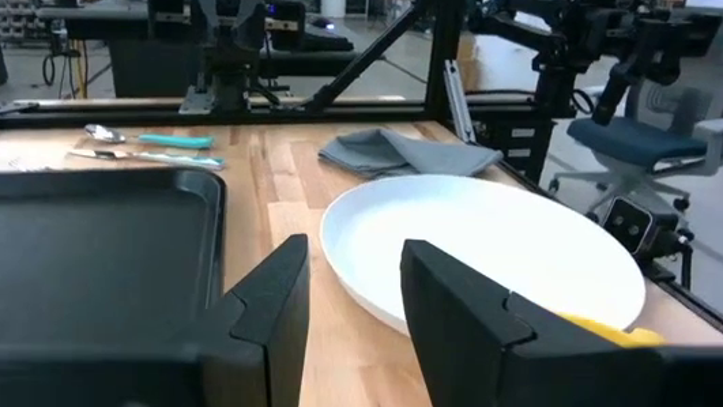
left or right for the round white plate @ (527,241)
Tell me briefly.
Right, no doubt.

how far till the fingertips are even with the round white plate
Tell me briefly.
10.4 inches or so.

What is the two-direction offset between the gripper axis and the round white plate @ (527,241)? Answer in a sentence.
You'd move 7.2 inches right and 5.4 inches down.

